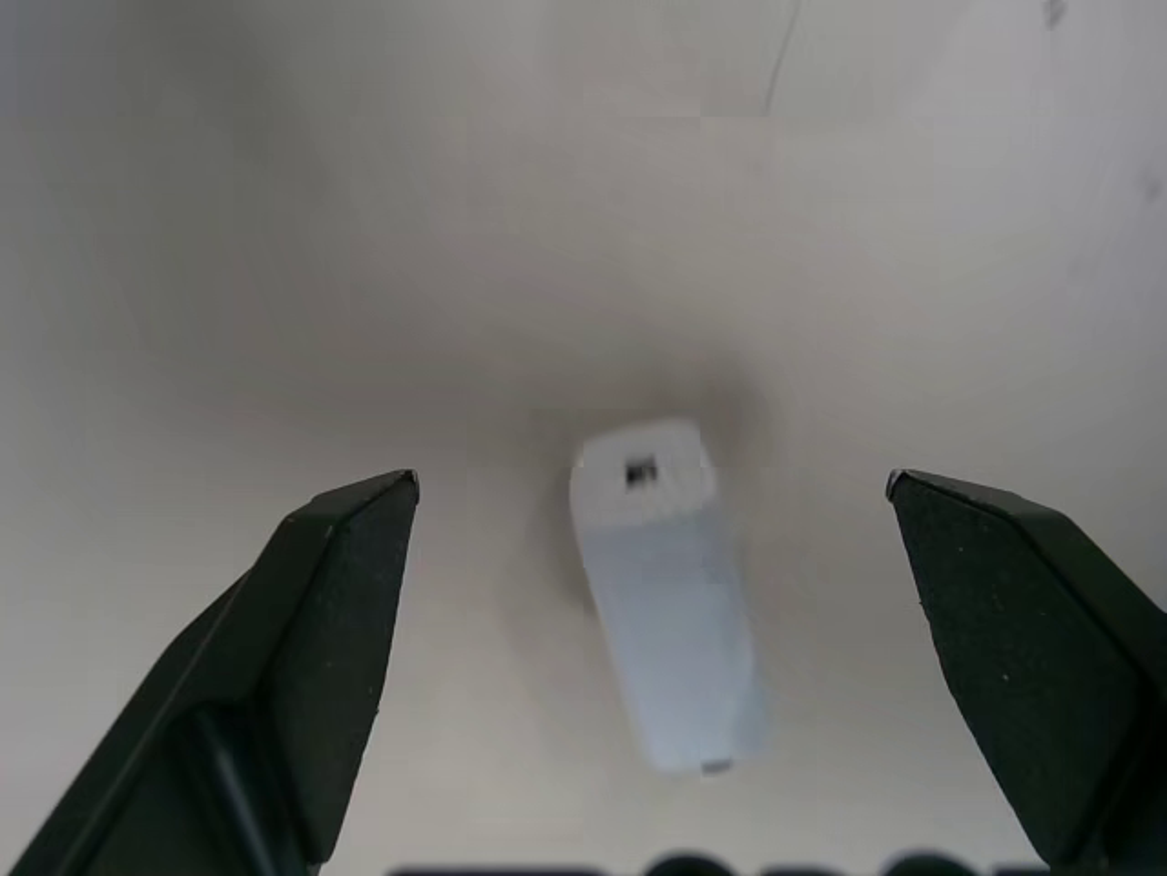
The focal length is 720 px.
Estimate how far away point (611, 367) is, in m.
0.122
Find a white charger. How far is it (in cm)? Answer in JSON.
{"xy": [646, 506], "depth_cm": 9.9}
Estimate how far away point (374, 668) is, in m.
0.085
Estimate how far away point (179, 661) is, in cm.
6.3
